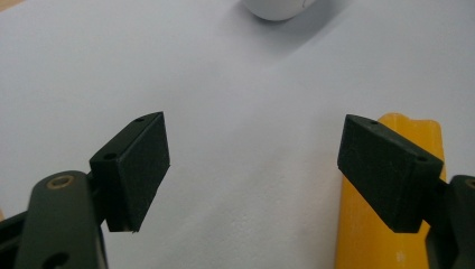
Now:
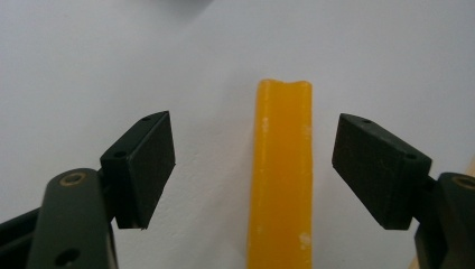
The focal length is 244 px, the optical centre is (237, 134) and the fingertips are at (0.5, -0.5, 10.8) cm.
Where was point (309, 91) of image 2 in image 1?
[438, 130]
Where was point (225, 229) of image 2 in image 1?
[309, 260]
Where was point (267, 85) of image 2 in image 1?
[394, 118]
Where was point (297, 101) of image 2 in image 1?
[426, 137]
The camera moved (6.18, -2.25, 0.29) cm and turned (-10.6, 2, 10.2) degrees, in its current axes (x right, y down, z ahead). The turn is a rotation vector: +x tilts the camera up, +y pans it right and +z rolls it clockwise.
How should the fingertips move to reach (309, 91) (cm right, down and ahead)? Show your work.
Same point in image 1: (438, 130)
Lens distortion: small
Without the rotation = (438, 130) rotated by (10.6, -2, -10.2) degrees = (423, 50)
Disparity in x = 423 - 309 = 114 px
Pixels from centre = 423 - 237 = 186 px
Depth = (focal length * move right - pixels from centre * move ahead) / disparity = (244 * 6.18 - 186 * 0.29) / 114 = (1507.92 - 53.94) / 114 = 1453.98 / 114 = 12.8 cm
Right of the camera = (x - centre x) * depth / focal length = (309 - 237) * 12.8 / 244 = 3.8 cm
Down from the camera = (y - centre y) * depth / focal length = (91 - 134) * 12.8 / 244 = -2.3 cm
Offset = (right, down, depth) - fingertips = (3.8, -2.3, 12.8) - (0.5, -0.5, 10.8) = (3.3, -1.8, 2.0) cm
Between the fingers? no
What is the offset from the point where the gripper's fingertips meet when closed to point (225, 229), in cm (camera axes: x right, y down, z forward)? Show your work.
Same point in image 1: (309, 260)
Lens distortion: small
Without the rotation = (309, 260) rotated by (10.6, -2, -10.2) degrees = (311, 194)
Disparity in x = 311 - 225 = 86 px
Pixels from centre = 311 - 237 = 74 px
Depth = (focal length * move right - pixels from centre * move ahead) / disparity = (244 * 6.18 - 74 * 0.29) / 86 = (1507.92 - 21.46) / 86 = 1486.46 / 86 = 17.3 cm
Right of the camera = (x - centre x) * depth / focal length = (225 - 237) * 17.3 / 244 = -0.9 cm
Down from the camera = (y - centre y) * depth / focal length = (229 - 134) * 17.3 / 244 = 6.7 cm
Offset = (right, down, depth) - fingertips = (-0.9, 6.7, 17.3) - (0.5, -0.5, 10.8) = (-1.4, 7.2, 6.5) cm
Between the fingers? no
